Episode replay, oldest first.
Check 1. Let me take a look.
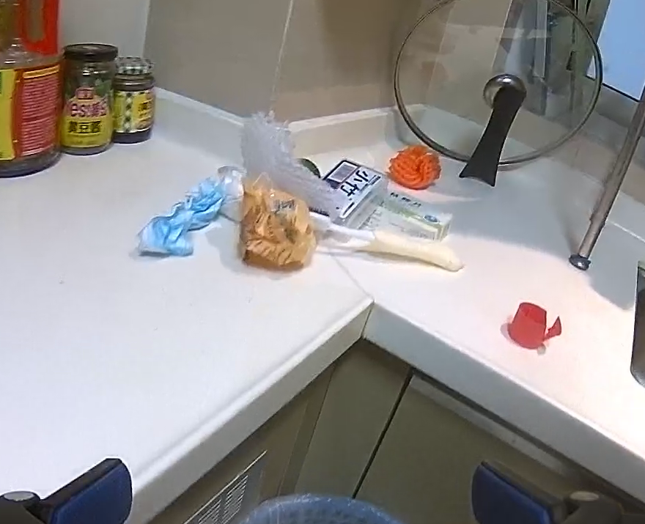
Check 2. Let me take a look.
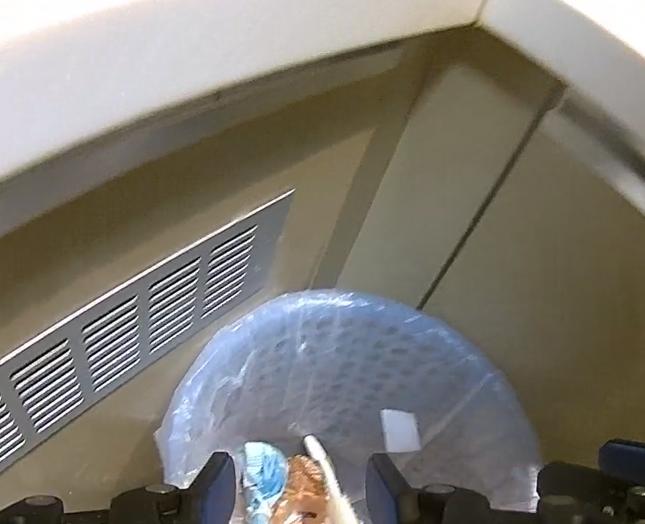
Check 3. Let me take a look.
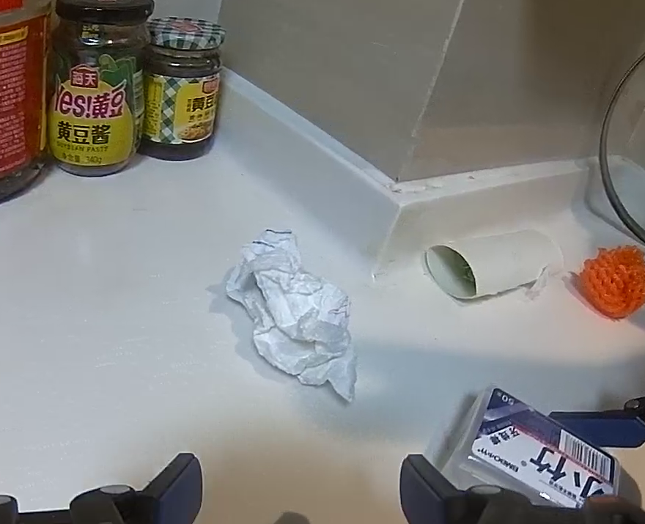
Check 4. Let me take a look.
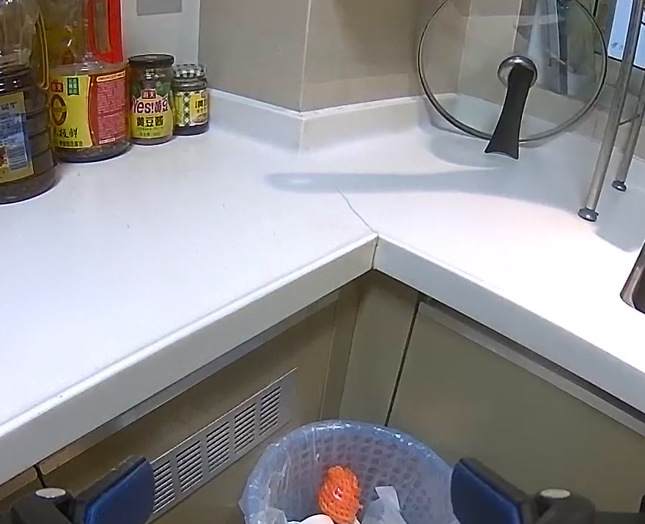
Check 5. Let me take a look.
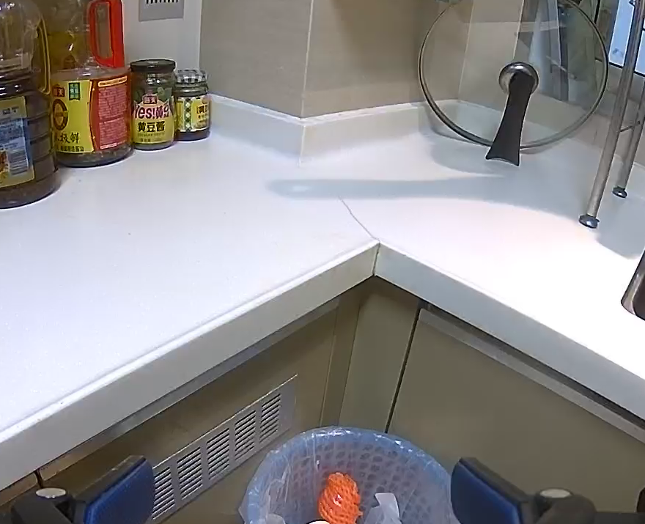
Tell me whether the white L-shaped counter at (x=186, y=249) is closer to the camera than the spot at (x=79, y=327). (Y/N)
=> N
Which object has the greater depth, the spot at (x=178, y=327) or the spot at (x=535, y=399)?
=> The spot at (x=535, y=399)
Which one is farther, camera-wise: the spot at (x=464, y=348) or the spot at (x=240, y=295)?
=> The spot at (x=464, y=348)
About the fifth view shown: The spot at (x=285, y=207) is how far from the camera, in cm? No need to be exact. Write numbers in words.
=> Sixty centimetres
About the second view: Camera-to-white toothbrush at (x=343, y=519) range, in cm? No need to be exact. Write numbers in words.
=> Thirty-six centimetres
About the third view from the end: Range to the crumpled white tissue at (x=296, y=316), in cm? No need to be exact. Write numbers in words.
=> Twenty-six centimetres
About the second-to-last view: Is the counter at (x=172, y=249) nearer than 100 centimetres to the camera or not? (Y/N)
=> Y
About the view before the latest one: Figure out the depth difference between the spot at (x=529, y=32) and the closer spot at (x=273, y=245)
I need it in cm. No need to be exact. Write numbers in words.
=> Forty-four centimetres
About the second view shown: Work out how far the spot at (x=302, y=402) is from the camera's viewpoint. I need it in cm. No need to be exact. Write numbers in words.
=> Forty-two centimetres
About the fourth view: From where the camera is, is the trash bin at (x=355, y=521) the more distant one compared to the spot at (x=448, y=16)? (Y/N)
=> N
